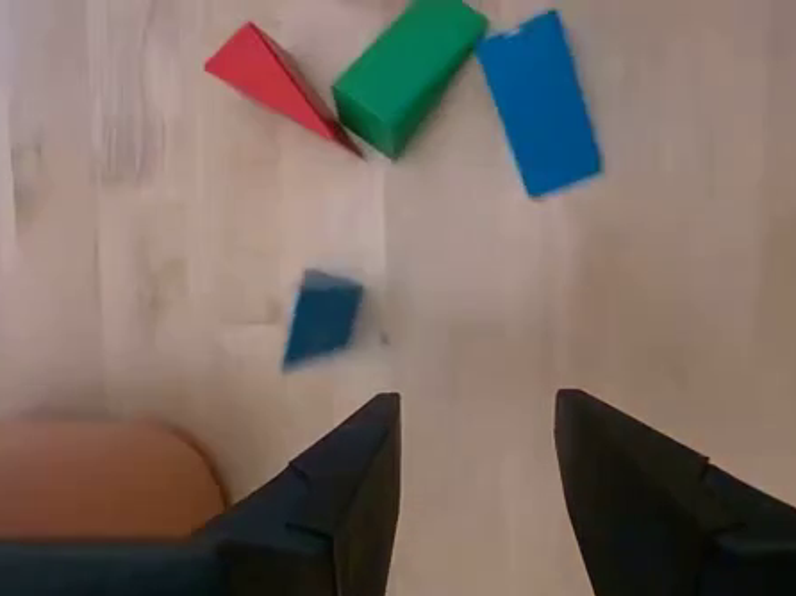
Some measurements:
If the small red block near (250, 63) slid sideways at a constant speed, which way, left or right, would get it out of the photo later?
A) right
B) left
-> A
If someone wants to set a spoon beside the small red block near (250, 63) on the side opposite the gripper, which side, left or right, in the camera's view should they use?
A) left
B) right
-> A
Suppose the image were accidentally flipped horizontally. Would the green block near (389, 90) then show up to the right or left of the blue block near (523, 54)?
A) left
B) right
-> B
